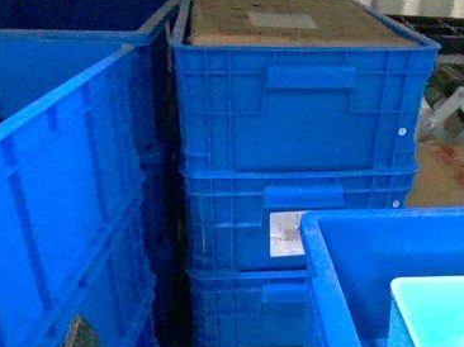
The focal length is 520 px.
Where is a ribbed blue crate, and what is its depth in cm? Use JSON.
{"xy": [263, 108], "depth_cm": 61.4}
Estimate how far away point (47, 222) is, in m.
0.400
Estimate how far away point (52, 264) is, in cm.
41.2
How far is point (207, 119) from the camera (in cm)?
61.5
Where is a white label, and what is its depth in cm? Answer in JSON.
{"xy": [284, 224], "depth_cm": 69.2}
